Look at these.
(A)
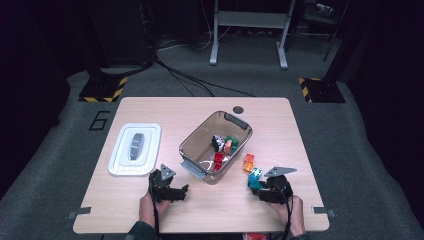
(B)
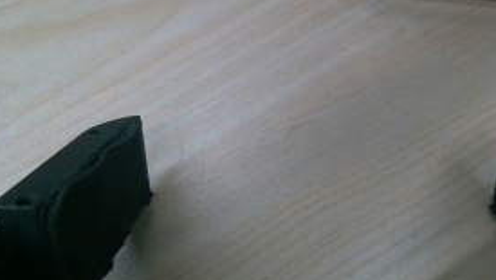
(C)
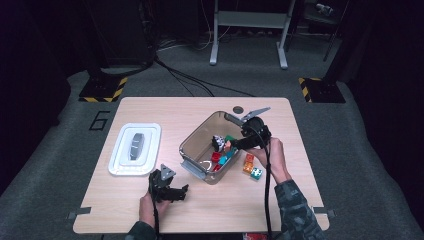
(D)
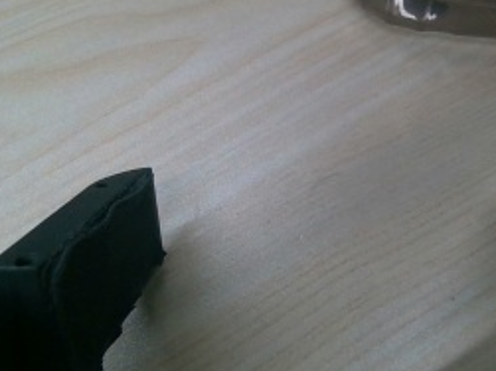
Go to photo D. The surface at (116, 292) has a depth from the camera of 78 millimetres.
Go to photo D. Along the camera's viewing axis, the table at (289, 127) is 118 millimetres out.
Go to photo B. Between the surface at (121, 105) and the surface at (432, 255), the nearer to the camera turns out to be the surface at (432, 255).
